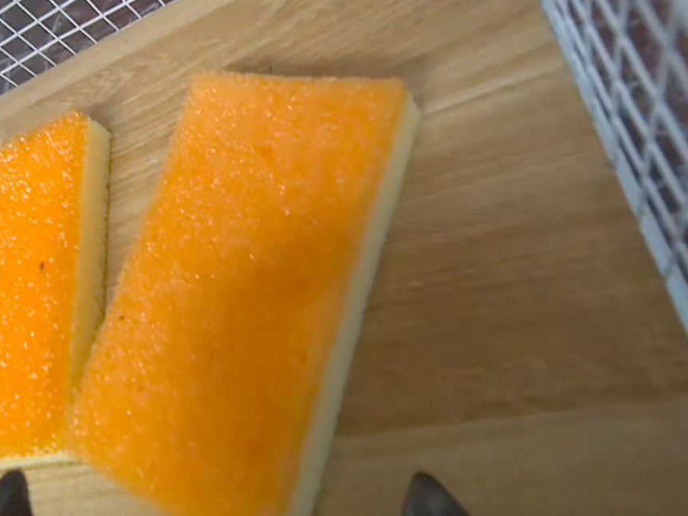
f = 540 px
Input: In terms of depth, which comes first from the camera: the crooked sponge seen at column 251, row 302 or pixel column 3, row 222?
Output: the crooked sponge seen at column 251, row 302
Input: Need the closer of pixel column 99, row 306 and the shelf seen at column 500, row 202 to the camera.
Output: the shelf seen at column 500, row 202
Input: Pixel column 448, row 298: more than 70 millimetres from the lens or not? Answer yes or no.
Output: yes
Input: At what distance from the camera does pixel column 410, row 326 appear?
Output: 148 millimetres
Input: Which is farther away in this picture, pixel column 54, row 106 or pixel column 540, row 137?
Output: pixel column 54, row 106
